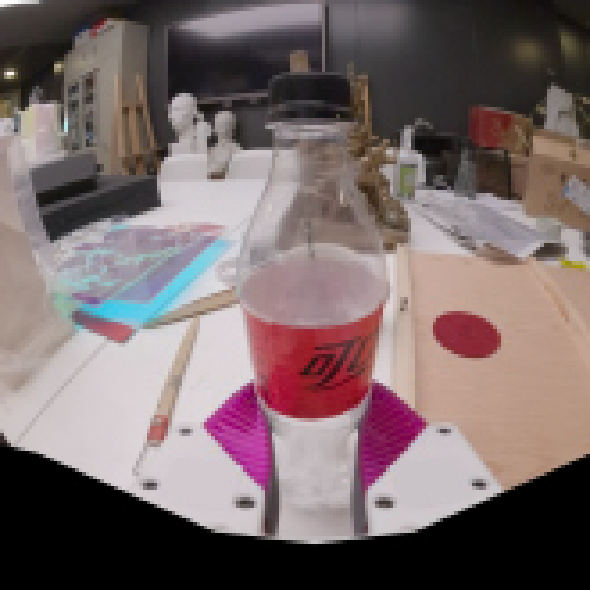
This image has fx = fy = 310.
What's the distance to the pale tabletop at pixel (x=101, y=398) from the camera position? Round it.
27 cm
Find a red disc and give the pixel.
(x=466, y=330)
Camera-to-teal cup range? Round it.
Not in this picture
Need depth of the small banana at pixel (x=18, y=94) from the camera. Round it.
Small banana not found
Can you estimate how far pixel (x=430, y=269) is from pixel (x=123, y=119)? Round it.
288 cm
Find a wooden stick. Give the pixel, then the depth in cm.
(x=173, y=387), 28 cm
